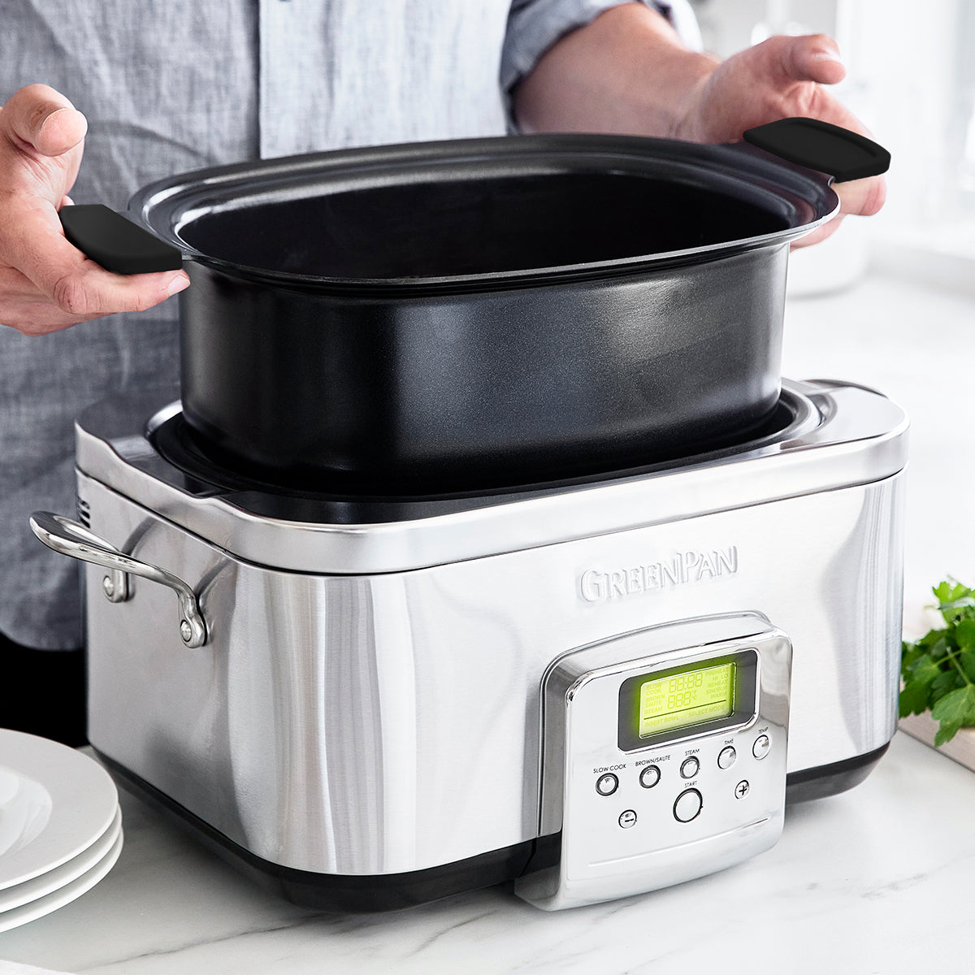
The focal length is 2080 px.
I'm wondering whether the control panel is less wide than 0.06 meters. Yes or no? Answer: No
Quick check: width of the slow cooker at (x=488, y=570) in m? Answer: Approximately 0.396 meters
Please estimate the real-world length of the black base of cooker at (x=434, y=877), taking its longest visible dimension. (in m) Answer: Approximately 0.351 meters
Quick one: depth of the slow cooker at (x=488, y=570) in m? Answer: Approximately 0.929 meters
